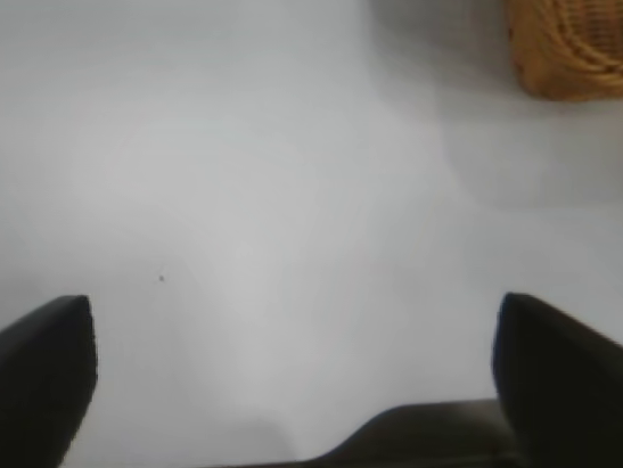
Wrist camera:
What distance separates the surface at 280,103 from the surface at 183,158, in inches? 2.7 inches
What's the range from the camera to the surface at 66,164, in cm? 33.3 centimeters
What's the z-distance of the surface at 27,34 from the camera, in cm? 34.3 centimeters
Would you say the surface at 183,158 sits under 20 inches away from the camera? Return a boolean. true
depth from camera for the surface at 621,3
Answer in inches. 15.0 inches
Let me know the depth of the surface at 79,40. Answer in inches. 13.6 inches
